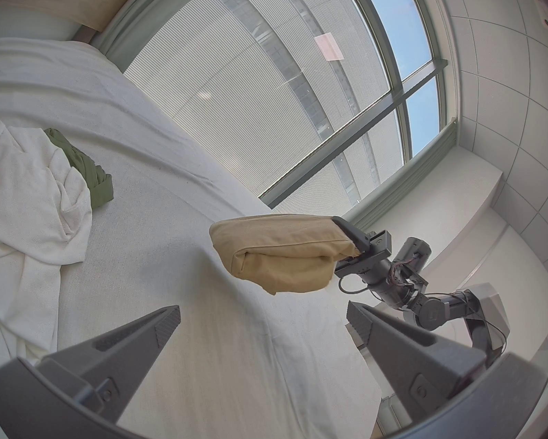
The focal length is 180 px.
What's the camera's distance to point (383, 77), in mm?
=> That's 1180 mm.
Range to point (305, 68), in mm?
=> It's 989 mm away.
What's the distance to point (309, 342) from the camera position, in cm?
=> The camera is 47.3 cm from point (309, 342).
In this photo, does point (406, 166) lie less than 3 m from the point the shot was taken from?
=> Yes.
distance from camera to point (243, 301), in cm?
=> That's 37.0 cm.
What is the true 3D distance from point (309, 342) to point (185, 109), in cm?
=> Roughly 130.2 cm in a straight line.
